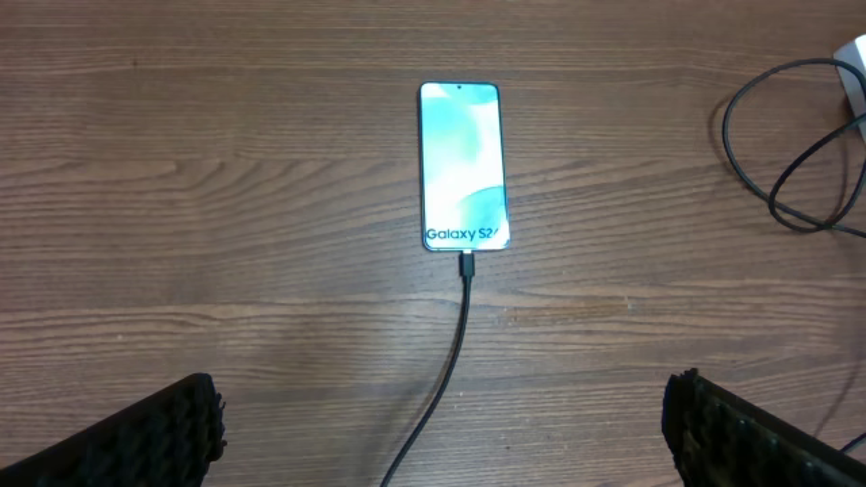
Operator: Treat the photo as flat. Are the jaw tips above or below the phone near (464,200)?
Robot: Below.
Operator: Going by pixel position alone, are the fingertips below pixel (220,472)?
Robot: No.
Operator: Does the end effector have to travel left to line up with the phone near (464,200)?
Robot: no
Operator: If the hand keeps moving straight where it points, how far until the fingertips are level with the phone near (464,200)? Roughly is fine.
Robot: 12 inches.
